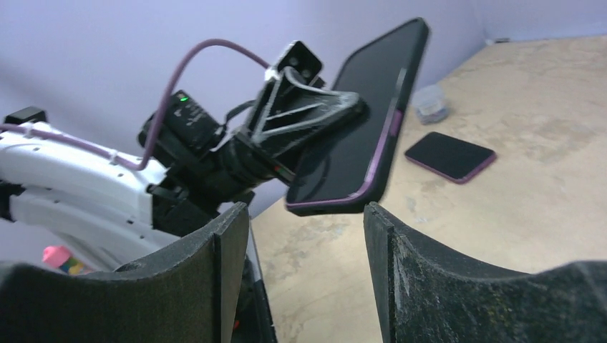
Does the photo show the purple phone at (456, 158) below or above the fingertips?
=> above
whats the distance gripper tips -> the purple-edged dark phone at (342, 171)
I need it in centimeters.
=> about 3 centimeters
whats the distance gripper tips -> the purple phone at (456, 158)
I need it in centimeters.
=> about 39 centimeters
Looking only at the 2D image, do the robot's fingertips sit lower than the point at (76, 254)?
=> no
